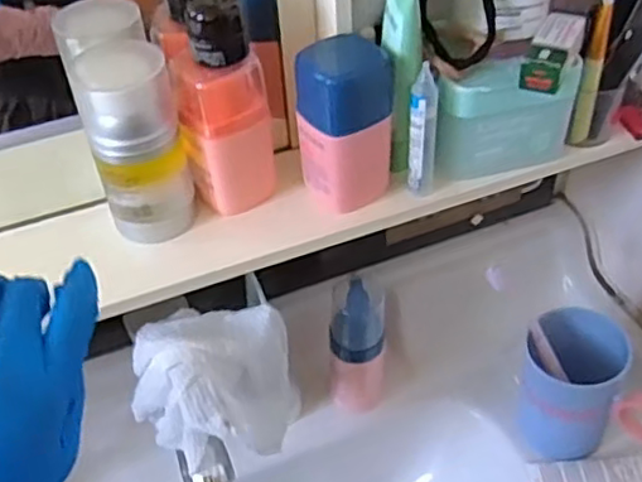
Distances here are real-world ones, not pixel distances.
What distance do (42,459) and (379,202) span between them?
295 mm

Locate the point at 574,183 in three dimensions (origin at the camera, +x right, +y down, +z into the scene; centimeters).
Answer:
(24.3, -5.4, 71.7)

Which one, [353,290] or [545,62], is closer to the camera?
[545,62]

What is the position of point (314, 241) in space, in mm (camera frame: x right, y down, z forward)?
(-4, 1, 529)

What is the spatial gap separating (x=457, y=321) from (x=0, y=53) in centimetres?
53.7

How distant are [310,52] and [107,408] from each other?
0.352 metres

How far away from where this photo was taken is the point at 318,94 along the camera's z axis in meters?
0.458

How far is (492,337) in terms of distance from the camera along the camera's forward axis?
0.668 m

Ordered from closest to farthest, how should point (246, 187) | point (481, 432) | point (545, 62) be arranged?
1. point (545, 62)
2. point (246, 187)
3. point (481, 432)

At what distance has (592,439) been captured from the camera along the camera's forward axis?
0.604 metres

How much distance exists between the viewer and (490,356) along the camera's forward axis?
2.186 feet

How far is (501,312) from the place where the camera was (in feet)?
2.190

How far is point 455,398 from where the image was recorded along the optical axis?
66.7 cm

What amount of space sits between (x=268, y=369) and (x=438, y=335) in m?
0.204

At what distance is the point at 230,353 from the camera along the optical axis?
19.89 inches

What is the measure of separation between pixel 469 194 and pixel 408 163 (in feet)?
0.198

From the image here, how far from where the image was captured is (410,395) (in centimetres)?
68.3

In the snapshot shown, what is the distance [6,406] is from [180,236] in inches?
9.73

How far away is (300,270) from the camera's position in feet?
2.513

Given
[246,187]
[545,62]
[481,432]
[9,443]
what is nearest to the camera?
[9,443]

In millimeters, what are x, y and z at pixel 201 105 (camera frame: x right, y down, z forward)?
(-73, -82, 457)

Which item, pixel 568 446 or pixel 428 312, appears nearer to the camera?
pixel 568 446

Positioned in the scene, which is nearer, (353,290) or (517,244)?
(353,290)
